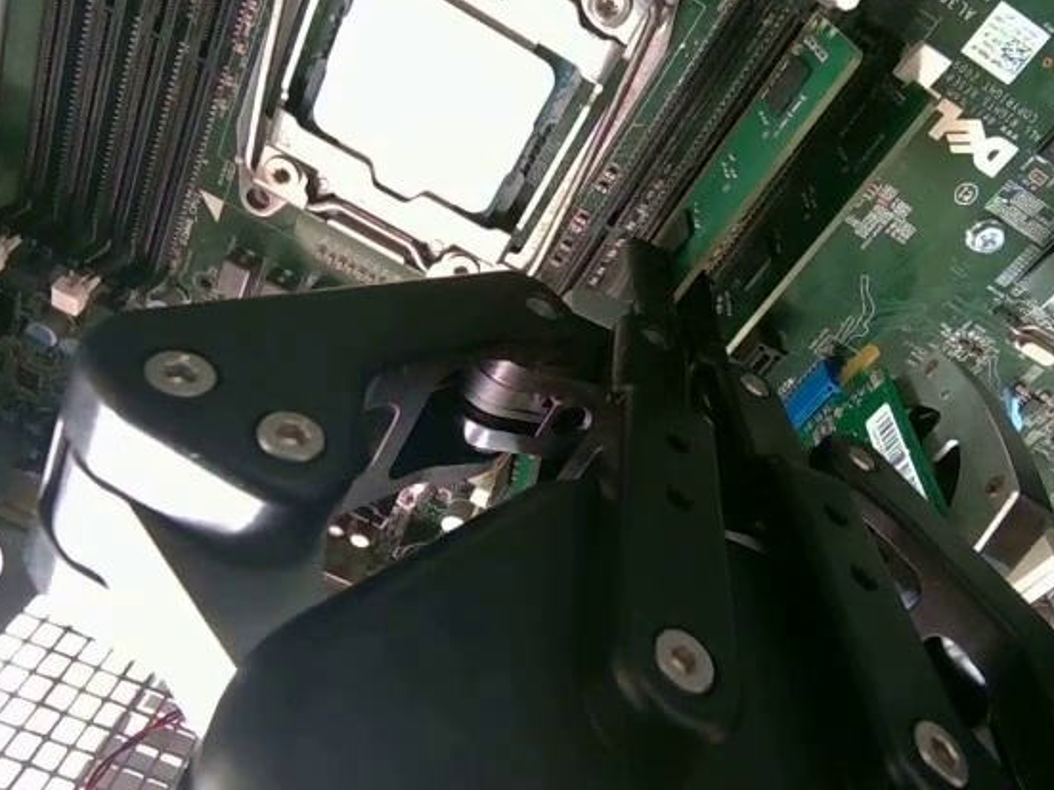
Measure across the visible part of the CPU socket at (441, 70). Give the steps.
Actual size ≈ 7.8 cm
Edge pixels: (269, 21), (626, 123)
Size in pixels = √((626 − 269)² + (123 − 21)²) = 371 px
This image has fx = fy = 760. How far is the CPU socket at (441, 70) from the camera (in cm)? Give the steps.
Distance = focal length × actual size ÷ size in pixels = 760 × 7.8 ÷ 371 = 16.0 cm
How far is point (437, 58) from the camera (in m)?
0.155
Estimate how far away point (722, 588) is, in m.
0.075
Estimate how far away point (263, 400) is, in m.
0.077
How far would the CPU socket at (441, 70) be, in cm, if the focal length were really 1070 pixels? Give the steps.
Distance = focal length × actual size ÷ size in pixels = 1070 × 7.8 ÷ 371 = 22.5 cm
